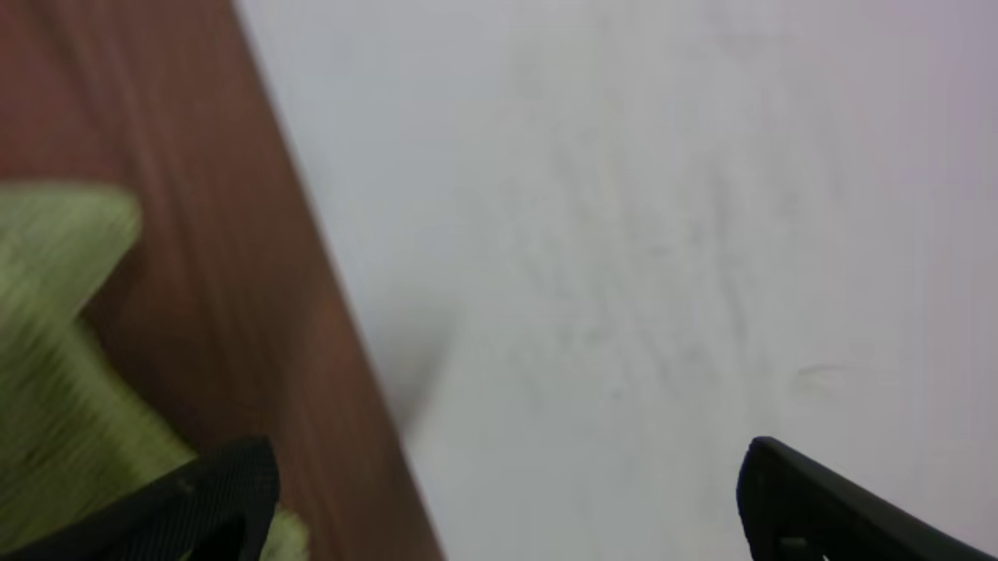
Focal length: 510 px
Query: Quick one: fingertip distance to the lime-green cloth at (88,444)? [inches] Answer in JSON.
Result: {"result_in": 3.7}
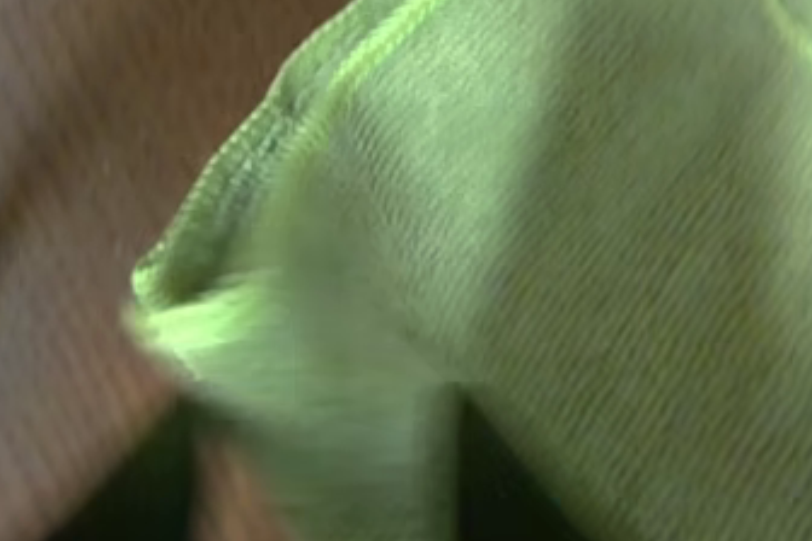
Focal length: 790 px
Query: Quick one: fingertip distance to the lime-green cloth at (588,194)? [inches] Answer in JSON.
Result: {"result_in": 3.3}
